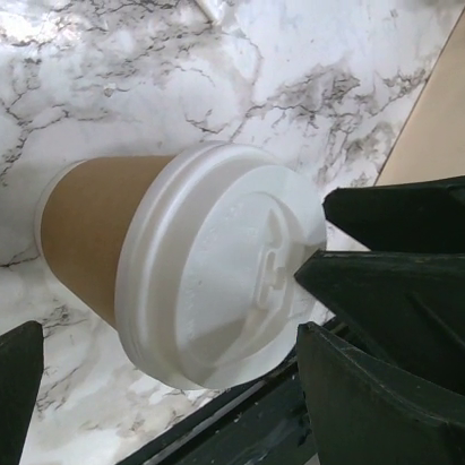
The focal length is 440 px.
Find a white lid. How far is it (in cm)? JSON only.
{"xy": [212, 306], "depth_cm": 13.5}
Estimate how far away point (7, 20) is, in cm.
16.8
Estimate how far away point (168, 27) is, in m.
0.216
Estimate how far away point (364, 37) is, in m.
0.335
